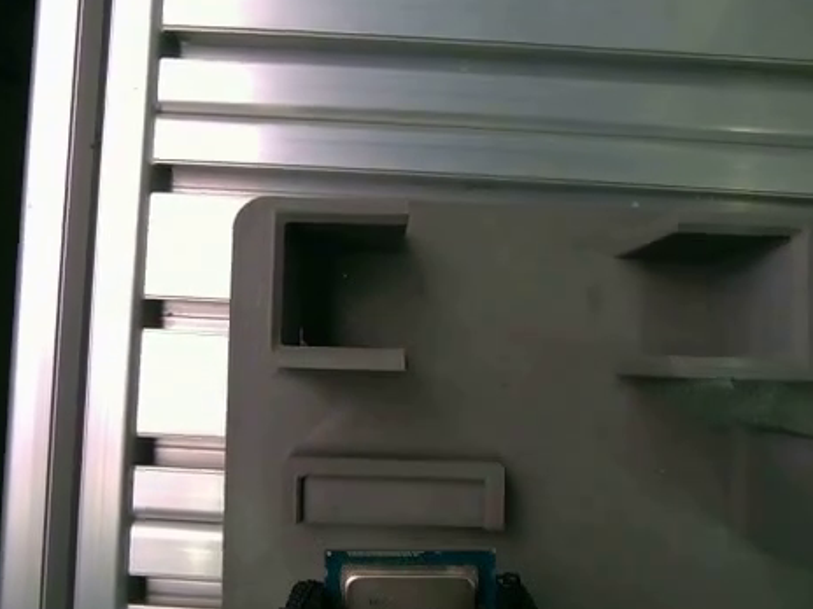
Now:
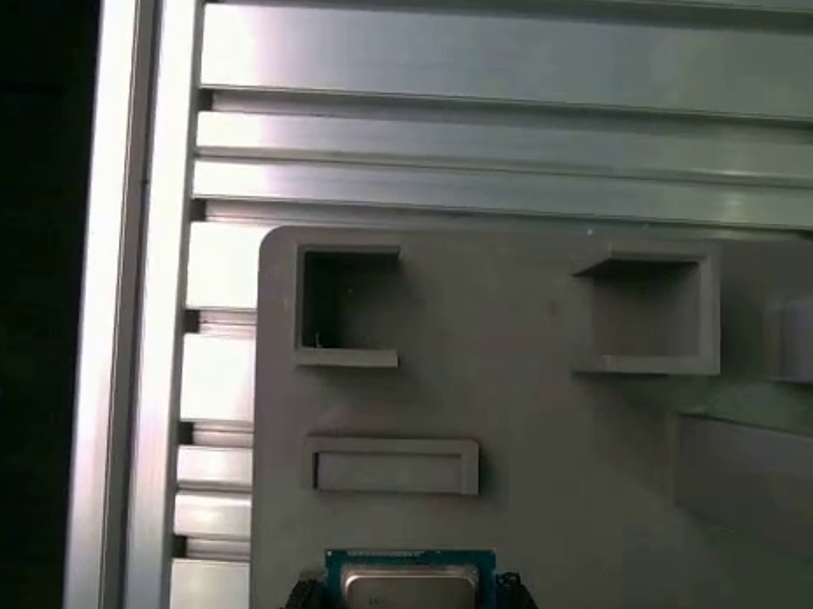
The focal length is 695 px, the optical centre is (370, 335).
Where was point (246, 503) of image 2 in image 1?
[216, 537]
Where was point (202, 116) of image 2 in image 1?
[164, 64]
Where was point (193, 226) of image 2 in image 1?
[153, 198]
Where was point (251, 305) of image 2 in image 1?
[224, 294]
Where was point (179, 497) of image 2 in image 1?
[135, 529]
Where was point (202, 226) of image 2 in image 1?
[164, 198]
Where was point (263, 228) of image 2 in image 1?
[238, 200]
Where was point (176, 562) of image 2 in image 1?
[131, 608]
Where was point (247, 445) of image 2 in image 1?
[218, 466]
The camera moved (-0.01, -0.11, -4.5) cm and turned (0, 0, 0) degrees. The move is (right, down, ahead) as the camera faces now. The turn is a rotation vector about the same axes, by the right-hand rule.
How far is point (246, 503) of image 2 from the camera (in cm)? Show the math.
Same point in image 1: (216, 537)
Lens distortion: small
Without the rotation = (216, 537) rotated by (0, 0, 0) degrees = (216, 537)
Shift in y = 537 - 503 = 34 px
Pixels from centre = 537 - 335 = 202 px
Depth = (focal length * move down - pixels from centre * move ahead) / shift = (695 * (-0.11) - 202 * (-4.5)) / 34 = (-76.45 - (-909)) / 34 = 832.55 / 34 = 24.5 cm
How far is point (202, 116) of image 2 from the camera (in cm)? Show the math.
Same point in image 1: (164, 64)
Lens distortion: small
Without the rotation = (164, 64) rotated by (0, 0, 0) degrees = (164, 64)
Shift in y = 64 - 116 = -52 px
Pixels from centre = 64 - 335 = -271 px
Depth = (focal length * move down - pixels from centre * move ahead) / shift = (695 * (-0.11) - (-271) * (-4.5)) / (-52) = (-76.45 - 1219.5) / (-52) = -1295.95 / (-52) = 24.9 cm
